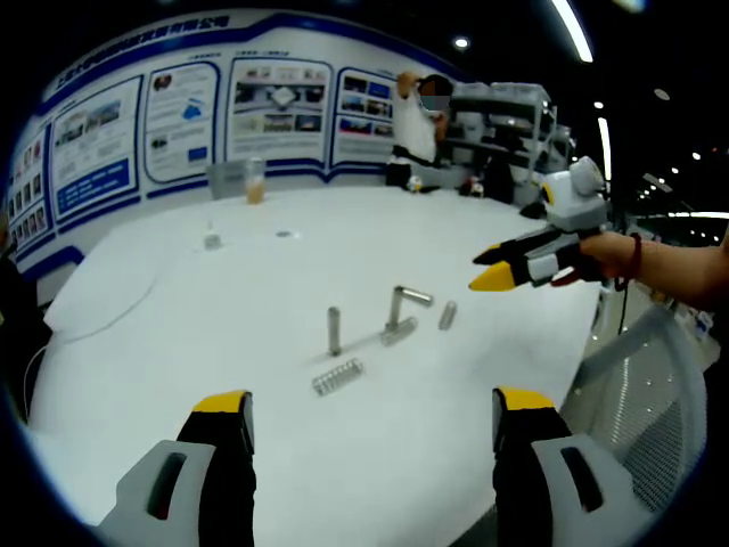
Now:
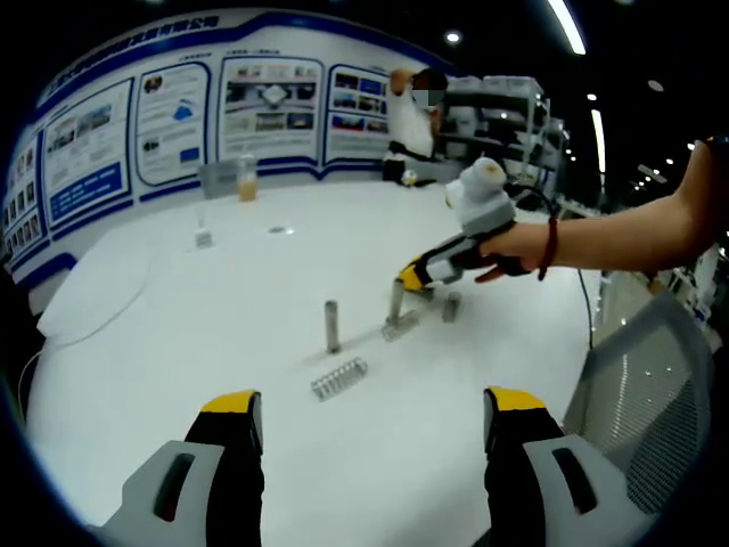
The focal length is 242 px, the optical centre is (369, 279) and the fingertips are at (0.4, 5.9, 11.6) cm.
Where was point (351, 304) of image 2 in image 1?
[352, 310]
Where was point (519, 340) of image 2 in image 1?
[515, 346]
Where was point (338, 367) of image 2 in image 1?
[337, 366]
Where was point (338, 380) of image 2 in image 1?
[337, 378]
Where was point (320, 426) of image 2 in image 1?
[319, 421]
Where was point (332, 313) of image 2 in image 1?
[334, 319]
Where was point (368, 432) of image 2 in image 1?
[364, 427]
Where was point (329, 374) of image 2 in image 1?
[329, 372]
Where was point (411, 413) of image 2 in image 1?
[405, 412]
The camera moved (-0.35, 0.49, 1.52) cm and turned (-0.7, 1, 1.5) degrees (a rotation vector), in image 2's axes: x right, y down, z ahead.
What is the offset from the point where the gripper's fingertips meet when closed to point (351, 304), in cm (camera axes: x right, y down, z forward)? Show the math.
Same point in image 1: (352, 310)
Lens distortion: small
Without the rotation = (352, 310) rotated by (0.7, -1, -1.5) degrees = (349, 308)
Disparity in y = 308 - 304 = 4 px, too small to triangulate
Estimated depth ≈ 30.5 cm
Right of the camera ≈ -2.3 cm
Down from the camera ≈ 3.3 cm
From the fingertips = (right, down, depth) - fingertips = (-2.3, 3.3, 30.5) - (0.4, 5.9, 11.6) = (-2.7, -2.6, 18.9) cm
Between the fingers? no
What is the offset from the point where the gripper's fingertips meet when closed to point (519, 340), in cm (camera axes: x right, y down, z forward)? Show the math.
Same point in image 1: (515, 346)
Lens distortion: too large to triangulate
Estimated depth ≈ 26.1 cm
Right of the camera ≈ 19.4 cm
Down from the camera ≈ 7.8 cm
From the fingertips = (right, down, depth) - fingertips = (19.4, 7.8, 26.1) - (0.4, 5.9, 11.6) = (19.0, 1.9, 14.5) cm
Between the fingers? no
